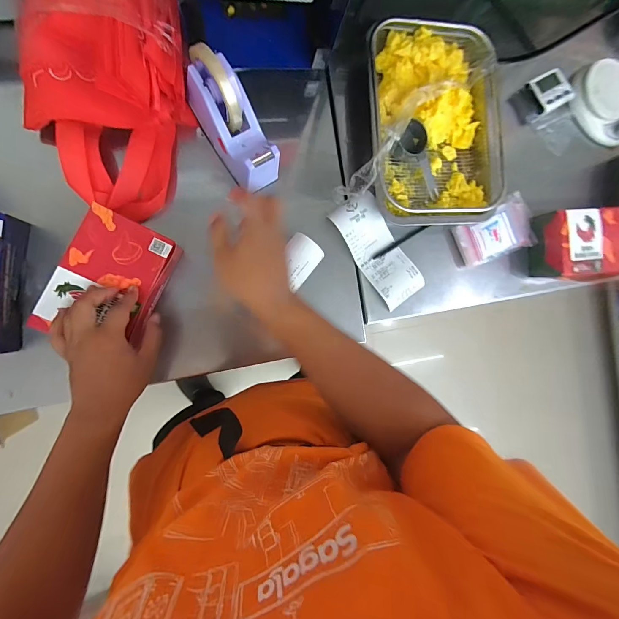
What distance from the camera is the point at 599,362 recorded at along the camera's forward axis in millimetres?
1683

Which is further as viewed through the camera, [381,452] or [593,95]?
[593,95]

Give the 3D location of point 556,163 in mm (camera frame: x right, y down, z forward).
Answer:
(467, -276, 622)

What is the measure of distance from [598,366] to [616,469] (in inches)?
20.65

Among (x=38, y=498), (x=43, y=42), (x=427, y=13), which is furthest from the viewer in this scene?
(x=427, y=13)

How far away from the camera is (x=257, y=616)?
0.20 metres

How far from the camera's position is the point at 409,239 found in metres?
0.56

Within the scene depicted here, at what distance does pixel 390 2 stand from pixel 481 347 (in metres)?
1.96

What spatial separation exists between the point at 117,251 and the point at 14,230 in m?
0.14

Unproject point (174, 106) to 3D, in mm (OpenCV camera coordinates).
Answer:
(-191, -287, 465)

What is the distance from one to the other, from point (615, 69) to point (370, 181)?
1.787 ft

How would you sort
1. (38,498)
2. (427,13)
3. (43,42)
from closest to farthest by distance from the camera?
(38,498)
(43,42)
(427,13)

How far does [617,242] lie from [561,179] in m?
0.15

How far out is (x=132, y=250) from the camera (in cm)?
42.2

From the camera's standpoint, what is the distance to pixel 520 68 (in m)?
0.78

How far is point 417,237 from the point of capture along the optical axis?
22.16 inches

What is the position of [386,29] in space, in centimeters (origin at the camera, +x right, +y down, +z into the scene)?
(11.8, -43.1, 50.7)

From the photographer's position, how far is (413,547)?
0.658 feet

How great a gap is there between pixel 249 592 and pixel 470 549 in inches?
5.73

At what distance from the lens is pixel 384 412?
1.162 feet

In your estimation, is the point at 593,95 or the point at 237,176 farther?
the point at 593,95

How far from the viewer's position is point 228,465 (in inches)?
12.37

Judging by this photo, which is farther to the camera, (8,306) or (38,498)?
(8,306)
